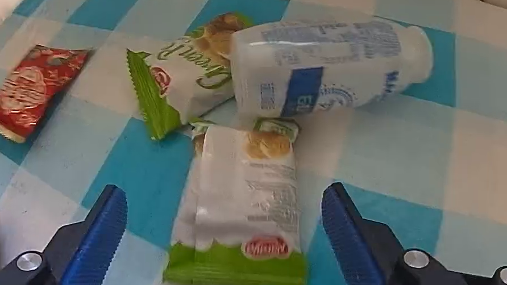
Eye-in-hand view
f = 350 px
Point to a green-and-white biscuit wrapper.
column 186, row 78
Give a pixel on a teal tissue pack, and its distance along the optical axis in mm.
This image doesn't seem to have a teal tissue pack in it.
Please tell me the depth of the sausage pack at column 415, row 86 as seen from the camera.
No sausage pack in view, so I can't say.
